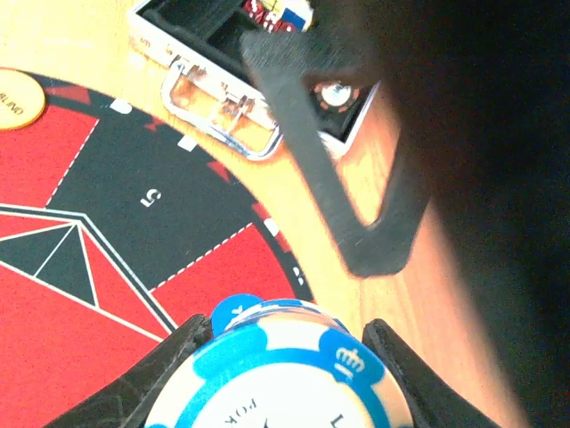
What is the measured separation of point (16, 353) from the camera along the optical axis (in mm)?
196

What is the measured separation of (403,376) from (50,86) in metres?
0.304

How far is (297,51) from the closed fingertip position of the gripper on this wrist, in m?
0.079

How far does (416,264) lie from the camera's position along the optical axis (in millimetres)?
307

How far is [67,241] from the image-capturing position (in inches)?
8.86

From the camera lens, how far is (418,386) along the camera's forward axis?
0.199ft

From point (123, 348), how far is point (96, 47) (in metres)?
0.238

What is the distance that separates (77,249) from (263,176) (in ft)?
0.474

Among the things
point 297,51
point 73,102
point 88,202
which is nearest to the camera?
point 297,51

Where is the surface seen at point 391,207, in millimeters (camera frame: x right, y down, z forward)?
(31, -1, 103)

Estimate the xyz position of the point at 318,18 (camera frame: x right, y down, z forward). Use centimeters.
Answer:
(1.0, -5.6, 10.0)

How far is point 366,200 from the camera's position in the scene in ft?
1.034

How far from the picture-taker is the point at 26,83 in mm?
251

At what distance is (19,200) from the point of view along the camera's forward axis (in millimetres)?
225

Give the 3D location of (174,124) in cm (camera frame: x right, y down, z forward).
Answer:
(-9.0, -7.1, 28.2)

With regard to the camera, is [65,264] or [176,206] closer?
[65,264]

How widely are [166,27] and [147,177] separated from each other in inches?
4.75

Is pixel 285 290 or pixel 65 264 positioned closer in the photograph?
pixel 65 264

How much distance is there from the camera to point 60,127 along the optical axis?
25.0cm

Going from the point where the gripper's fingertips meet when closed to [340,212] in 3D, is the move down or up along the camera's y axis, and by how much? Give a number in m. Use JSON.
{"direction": "up", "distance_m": 0.033}

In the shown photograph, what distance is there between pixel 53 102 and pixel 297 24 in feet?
0.740

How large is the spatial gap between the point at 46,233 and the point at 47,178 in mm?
39

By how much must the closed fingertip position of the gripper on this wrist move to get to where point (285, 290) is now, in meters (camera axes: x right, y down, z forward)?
(-0.001, 0.025, 0.163)

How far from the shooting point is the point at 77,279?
0.719 feet

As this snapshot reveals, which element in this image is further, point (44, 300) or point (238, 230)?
point (238, 230)

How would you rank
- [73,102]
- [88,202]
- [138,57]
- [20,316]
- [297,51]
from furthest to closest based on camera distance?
[138,57] > [73,102] > [88,202] > [20,316] > [297,51]

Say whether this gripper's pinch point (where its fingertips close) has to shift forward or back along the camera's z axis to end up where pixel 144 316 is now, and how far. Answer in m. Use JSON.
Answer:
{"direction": "forward", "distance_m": 0.128}
